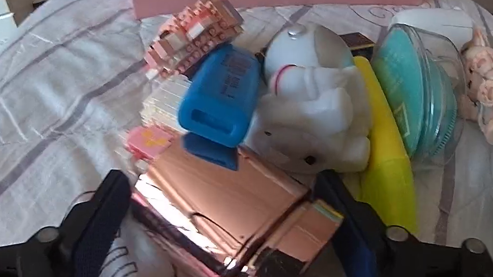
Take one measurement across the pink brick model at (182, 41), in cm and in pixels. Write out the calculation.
Actual span ≈ 5.3 cm
Edge pixels: (147, 67), (232, 6)
Apparent span = √((232 − 147)² + (67 − 6)²) = 105 px
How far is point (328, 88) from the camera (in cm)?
9.8
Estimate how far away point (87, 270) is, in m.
0.07
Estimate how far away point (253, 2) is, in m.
0.23
